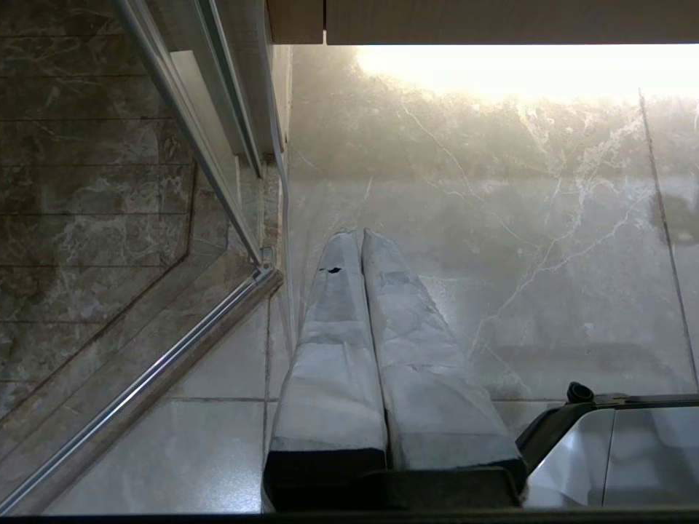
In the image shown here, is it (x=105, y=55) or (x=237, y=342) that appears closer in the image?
(x=237, y=342)

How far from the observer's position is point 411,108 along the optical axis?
0.768m

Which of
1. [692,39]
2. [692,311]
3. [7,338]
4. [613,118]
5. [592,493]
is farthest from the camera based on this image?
[613,118]

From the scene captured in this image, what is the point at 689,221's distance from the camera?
29.12 inches

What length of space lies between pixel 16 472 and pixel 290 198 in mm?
511

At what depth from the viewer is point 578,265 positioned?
2.335ft

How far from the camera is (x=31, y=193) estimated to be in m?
0.673

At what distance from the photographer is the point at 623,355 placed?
67.9 cm

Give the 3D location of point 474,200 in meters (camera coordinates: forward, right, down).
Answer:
(0.731, 0.186, -0.092)

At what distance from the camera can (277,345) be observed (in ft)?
2.135

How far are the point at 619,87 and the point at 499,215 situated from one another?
308 mm

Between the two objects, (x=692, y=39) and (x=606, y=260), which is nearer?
(x=692, y=39)

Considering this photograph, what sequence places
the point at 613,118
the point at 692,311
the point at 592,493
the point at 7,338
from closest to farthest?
the point at 592,493, the point at 7,338, the point at 692,311, the point at 613,118

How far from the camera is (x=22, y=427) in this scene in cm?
58.4

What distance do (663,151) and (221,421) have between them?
30.51 inches

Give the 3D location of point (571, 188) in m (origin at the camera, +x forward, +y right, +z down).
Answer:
(0.745, 0.334, -0.112)

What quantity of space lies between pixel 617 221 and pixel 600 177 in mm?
74

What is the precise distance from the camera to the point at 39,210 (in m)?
0.666

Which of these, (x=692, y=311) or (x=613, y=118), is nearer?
(x=692, y=311)

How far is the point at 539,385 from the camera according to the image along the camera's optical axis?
66.0 centimetres

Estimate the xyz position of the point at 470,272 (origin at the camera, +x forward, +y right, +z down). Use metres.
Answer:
(0.700, 0.172, 0.016)

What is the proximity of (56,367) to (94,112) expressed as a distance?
15.41 inches

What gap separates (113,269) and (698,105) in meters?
0.936
